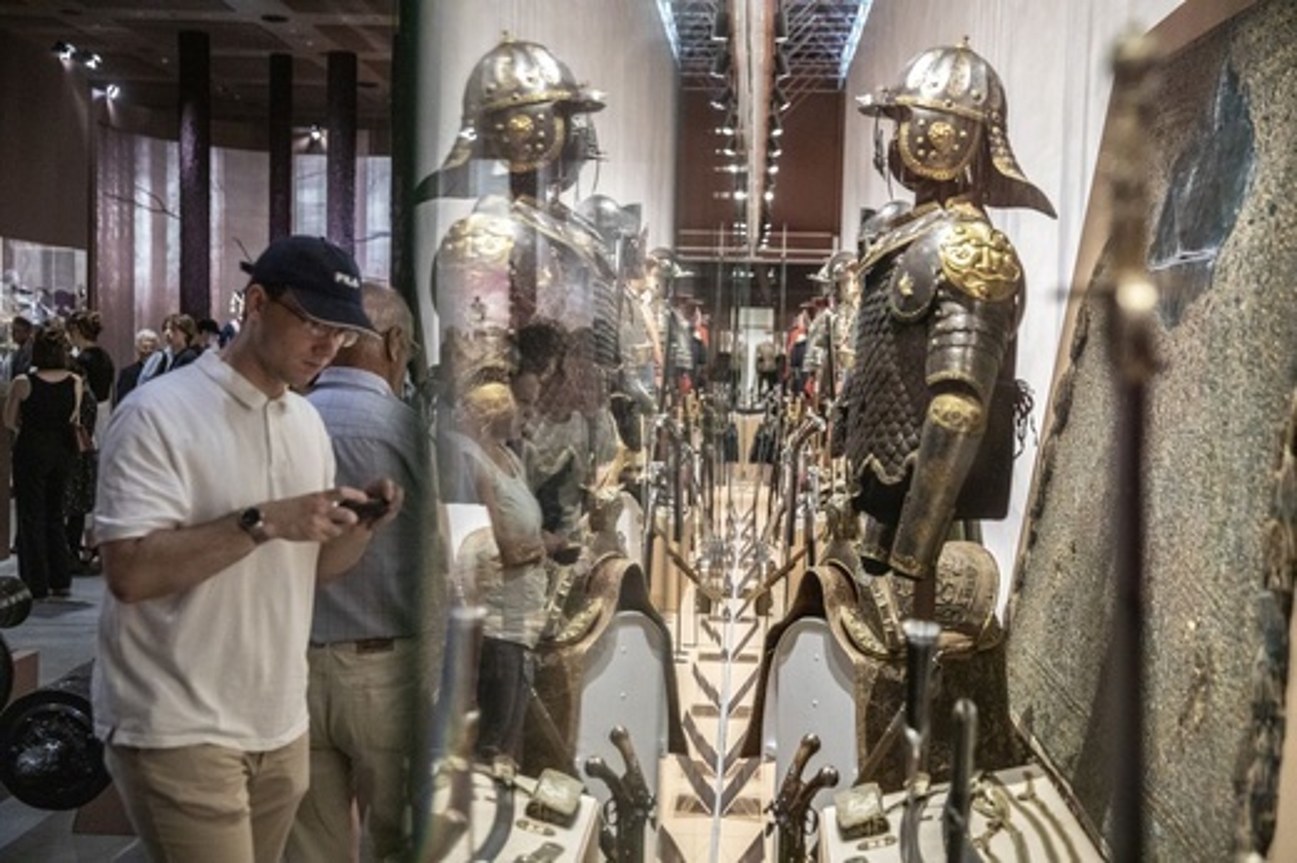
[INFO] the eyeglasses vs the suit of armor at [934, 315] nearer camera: eyeglasses
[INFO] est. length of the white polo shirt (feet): 2.0
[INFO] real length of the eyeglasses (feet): 0.5
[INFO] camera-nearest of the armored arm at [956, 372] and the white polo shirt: white polo shirt
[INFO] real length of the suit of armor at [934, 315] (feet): 3.5
